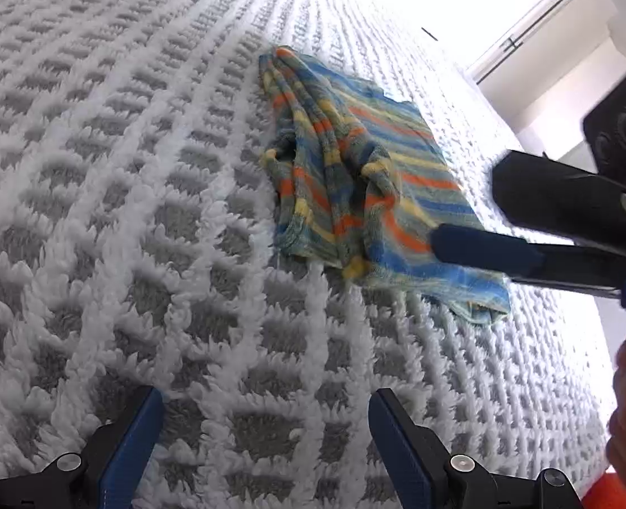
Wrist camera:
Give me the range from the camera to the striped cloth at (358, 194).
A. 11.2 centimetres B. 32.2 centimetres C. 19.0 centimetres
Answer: C.
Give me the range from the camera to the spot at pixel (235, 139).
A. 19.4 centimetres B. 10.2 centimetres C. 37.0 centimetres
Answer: A.
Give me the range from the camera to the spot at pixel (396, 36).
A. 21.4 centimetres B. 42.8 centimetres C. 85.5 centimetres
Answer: C.
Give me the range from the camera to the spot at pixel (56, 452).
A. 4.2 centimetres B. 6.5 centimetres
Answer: B.
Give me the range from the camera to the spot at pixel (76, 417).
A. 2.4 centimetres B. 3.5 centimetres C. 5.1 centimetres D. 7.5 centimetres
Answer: D.
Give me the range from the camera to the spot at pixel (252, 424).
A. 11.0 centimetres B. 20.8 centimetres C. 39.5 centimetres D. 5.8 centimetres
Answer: A.
